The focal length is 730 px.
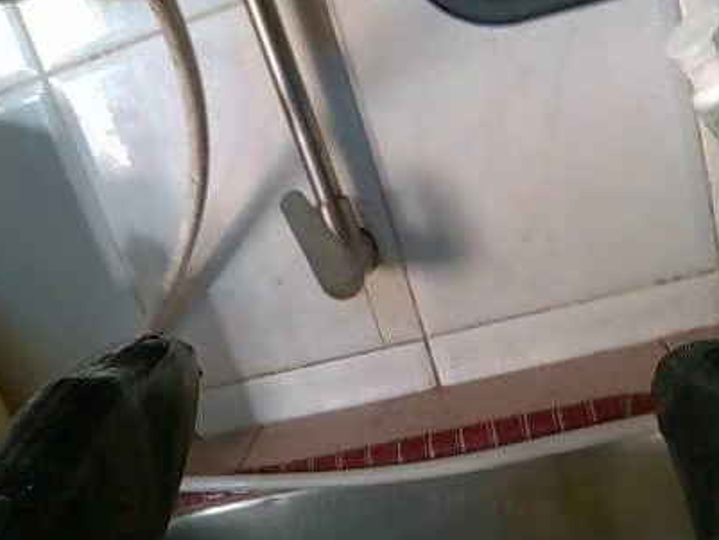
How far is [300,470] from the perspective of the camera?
1.419 feet

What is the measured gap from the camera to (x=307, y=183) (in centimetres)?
46.4

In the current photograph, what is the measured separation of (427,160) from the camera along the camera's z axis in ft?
1.470

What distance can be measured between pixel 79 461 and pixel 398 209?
40.0 centimetres

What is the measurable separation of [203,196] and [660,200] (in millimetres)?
271

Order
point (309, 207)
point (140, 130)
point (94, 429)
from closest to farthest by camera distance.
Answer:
point (94, 429)
point (309, 207)
point (140, 130)

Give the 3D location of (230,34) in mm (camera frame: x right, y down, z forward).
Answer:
(-79, -141, 448)

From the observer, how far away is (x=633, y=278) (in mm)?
447

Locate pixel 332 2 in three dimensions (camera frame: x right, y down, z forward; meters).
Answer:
(-0.016, -0.155, 0.432)

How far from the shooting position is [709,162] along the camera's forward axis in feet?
1.390

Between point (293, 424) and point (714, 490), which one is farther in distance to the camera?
point (293, 424)

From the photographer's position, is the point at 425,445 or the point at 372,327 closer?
the point at 425,445

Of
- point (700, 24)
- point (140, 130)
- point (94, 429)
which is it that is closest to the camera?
point (94, 429)

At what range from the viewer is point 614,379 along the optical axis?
0.419 metres

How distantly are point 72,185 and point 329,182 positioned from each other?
0.186 m

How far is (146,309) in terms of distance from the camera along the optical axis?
0.506 metres

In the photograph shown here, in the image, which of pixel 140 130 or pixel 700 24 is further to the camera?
pixel 140 130

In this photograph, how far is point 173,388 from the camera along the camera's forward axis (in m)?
0.089

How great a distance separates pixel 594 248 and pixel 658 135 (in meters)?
0.075

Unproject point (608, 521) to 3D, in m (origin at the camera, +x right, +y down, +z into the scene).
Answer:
(0.137, 0.139, 0.388)

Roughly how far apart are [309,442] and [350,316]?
87mm

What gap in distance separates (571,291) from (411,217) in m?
0.111

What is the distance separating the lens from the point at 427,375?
1.587 ft
